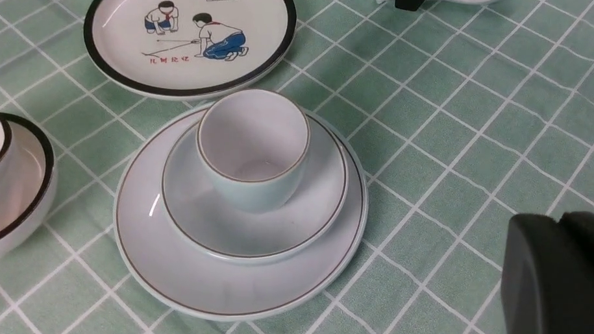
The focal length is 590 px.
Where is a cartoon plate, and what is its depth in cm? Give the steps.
Position in the image: (189, 21)
Edge pixels: (84, 26), (295, 26)
Size in pixels = 295 - 84 = 211 px
True size: about 18.7 cm
Distance from the camera = focal length * true size / size in pixels = 590 * 18.7 / 211 = 52.3 cm
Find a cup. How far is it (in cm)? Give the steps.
Position in the image: (253, 126)
Edge pixels: (241, 209), (260, 89)
Size in pixels = sqrt((260 - 241)^2 + (209 - 89)^2) = 121 px
True size: about 8.1 cm
Distance from the camera = focal length * true size / size in pixels = 590 * 8.1 / 121 = 39.5 cm
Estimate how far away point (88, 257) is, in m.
0.41
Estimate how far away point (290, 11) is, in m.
0.55
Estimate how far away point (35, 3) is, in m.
0.57
